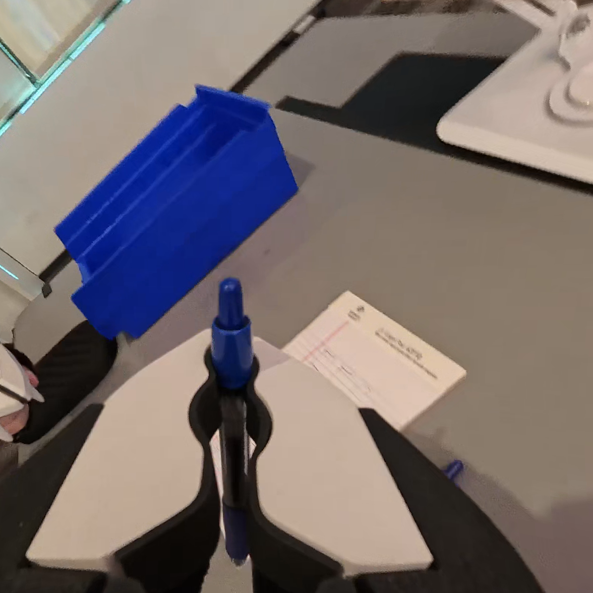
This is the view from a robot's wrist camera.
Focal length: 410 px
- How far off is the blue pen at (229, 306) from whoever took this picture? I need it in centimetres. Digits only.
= 9.7
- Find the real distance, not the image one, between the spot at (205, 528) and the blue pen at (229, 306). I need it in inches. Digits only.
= 2.0
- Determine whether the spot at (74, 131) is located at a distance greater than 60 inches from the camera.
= yes
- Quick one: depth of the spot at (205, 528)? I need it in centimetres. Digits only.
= 6.6
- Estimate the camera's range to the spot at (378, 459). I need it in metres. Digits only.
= 0.080
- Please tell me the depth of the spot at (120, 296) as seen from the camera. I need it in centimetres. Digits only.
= 43.6
